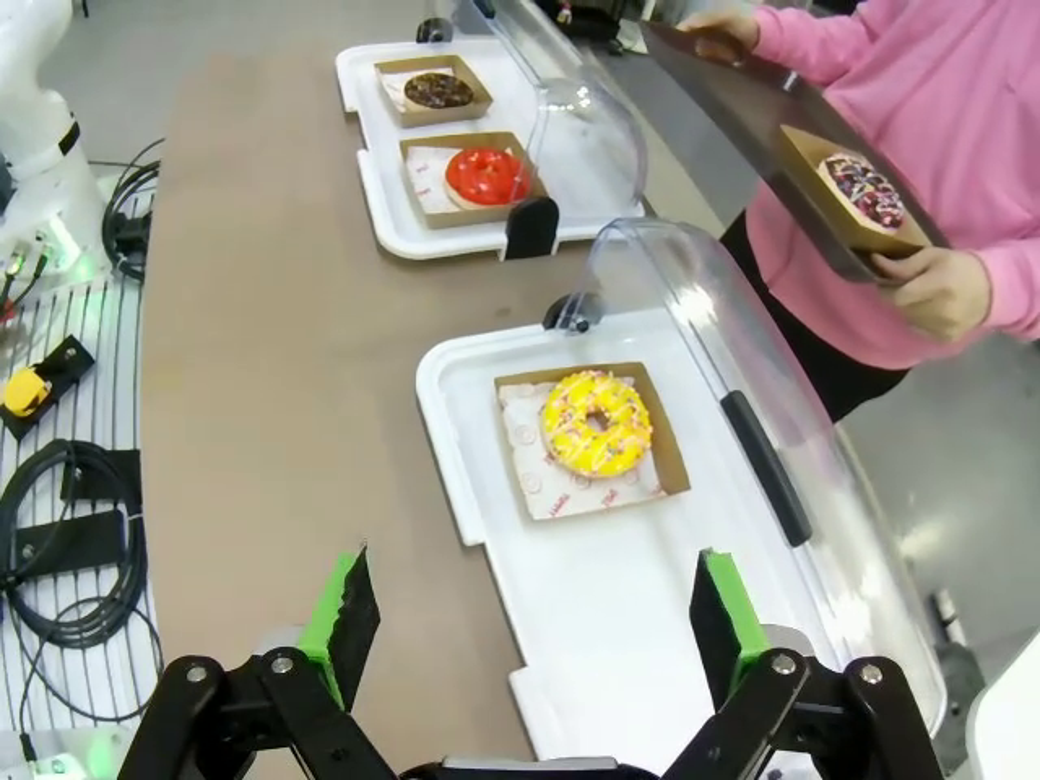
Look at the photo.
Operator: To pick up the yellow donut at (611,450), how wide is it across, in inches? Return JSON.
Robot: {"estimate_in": 3.6}
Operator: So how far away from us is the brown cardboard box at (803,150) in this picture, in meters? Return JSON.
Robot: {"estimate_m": 0.448}
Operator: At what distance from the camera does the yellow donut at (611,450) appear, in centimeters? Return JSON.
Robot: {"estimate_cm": 47.5}
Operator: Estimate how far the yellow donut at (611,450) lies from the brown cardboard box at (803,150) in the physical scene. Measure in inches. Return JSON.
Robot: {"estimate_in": 12.6}
